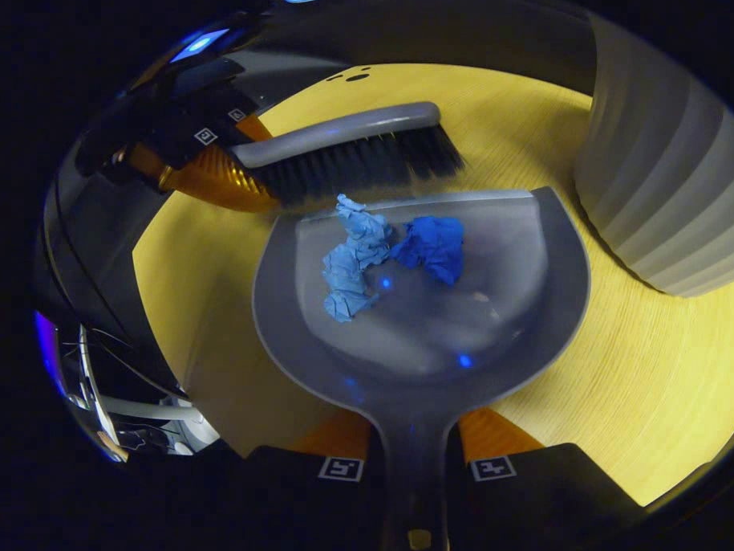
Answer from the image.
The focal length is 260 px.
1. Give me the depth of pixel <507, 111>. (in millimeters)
210 millimeters.
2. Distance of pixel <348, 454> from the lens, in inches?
2.9 inches.
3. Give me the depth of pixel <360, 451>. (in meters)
0.076 meters.
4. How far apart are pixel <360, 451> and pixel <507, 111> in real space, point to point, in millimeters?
365 millimeters.
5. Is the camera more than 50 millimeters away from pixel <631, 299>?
Yes.
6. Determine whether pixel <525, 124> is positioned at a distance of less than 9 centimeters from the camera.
No.
